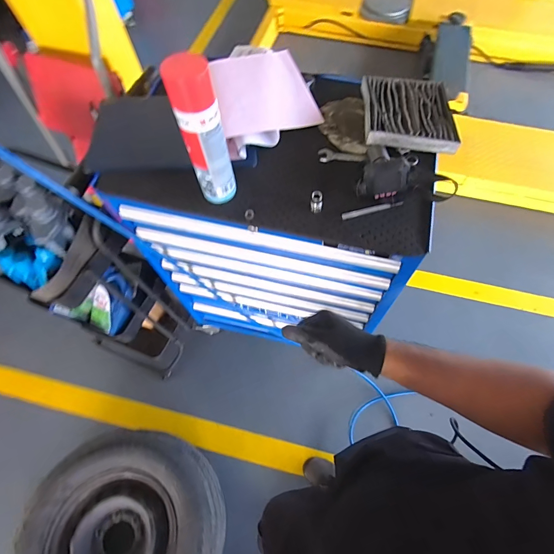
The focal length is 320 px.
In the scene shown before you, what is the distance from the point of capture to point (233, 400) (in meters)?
1.503

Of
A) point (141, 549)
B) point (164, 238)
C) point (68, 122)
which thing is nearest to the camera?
point (164, 238)

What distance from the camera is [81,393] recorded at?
153.5cm

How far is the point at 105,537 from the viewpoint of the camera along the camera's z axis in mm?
1111

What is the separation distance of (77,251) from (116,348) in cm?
74.6

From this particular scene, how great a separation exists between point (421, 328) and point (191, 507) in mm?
1453

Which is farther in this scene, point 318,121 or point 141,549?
point 141,549

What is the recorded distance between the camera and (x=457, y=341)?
70.05 inches

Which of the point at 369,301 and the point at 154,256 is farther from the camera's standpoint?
the point at 154,256

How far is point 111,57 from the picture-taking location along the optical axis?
44.23 inches

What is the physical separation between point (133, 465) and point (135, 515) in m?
0.161

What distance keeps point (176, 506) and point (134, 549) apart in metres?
0.187

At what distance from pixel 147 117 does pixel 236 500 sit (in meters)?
1.328

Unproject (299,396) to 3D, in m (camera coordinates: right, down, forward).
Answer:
(0.103, 0.533, 1.414)

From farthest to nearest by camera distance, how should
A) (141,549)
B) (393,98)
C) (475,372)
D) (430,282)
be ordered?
(430,282), (141,549), (393,98), (475,372)

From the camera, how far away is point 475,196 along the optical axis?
1.950m

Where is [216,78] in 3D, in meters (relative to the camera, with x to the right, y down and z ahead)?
(-0.131, -0.437, 0.760)

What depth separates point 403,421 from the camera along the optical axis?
1.289 meters

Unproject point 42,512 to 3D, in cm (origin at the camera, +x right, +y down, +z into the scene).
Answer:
(-78.4, 79.4, 109.8)

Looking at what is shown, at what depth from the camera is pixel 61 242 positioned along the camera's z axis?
80.4cm

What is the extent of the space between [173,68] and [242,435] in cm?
131.5

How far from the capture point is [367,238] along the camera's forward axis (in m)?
0.603

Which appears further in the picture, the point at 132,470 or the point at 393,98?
the point at 132,470
